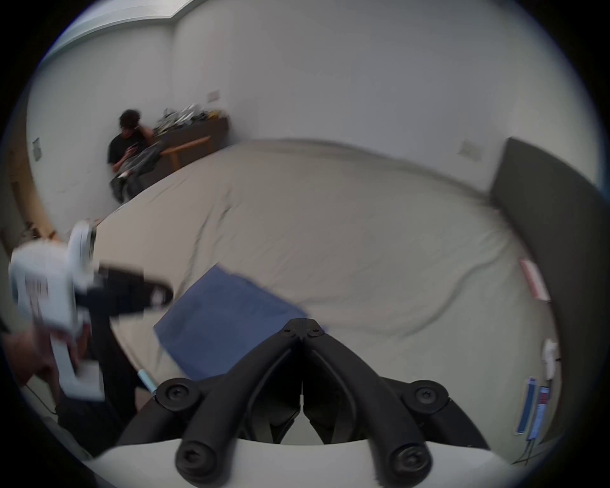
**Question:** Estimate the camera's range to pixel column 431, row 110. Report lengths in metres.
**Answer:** 0.739 metres

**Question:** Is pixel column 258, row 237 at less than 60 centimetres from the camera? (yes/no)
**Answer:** yes

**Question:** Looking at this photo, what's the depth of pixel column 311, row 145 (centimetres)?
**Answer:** 117.4 centimetres

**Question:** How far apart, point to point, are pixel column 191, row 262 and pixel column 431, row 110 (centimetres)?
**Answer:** 143.9 centimetres

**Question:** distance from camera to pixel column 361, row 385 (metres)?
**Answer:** 0.049 metres

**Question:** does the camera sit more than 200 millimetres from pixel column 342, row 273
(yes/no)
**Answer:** yes

